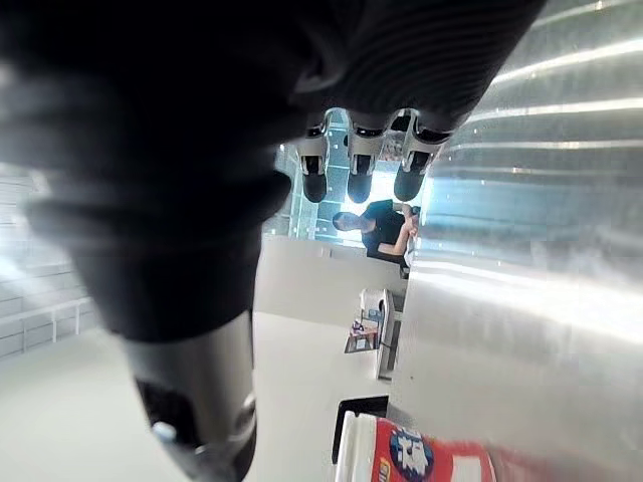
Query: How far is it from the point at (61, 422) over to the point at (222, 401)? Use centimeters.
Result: 208.7 cm
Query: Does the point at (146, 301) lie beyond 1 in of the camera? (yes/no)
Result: yes
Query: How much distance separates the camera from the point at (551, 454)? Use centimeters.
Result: 17.9 cm
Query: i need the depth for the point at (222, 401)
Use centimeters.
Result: 7.6 cm
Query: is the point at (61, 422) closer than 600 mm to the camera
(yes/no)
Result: no
